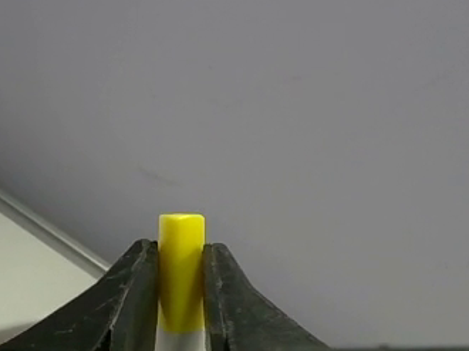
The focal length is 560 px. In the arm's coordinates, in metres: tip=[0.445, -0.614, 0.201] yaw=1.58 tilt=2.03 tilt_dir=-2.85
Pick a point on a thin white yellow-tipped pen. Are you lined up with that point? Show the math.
Thin white yellow-tipped pen: pixel (179, 338)
Going straight down, the gripper lands: below the picture
Offset right in the picture ≈ 0.008 m
Offset up in the picture ≈ -0.019 m, ignoring height (the point only appears above the landing spot because of the viewpoint)
Picture right, in the arm's axes = (cos(yaw), sin(yaw)) = (cos(1.58), sin(1.58)) = (-0.009, 1.000)
Picture up, in the arm's axes = (-sin(yaw), cos(yaw)) = (-1.000, -0.009)
Move = offset right × picture right + offset up × picture up = 0.008 × (-0.009, 1.000) + (-0.019) × (-1.000, -0.009) = (0.019, 0.008) m
Target = tip + move = (0.445, -0.614) + (0.019, 0.008) = (0.464, -0.606) m
Distance to move = √(0.019² + 0.008²) = 0.021 m
Lined up (within 0.02 m)? 0.021 ≥ 0.02, so no
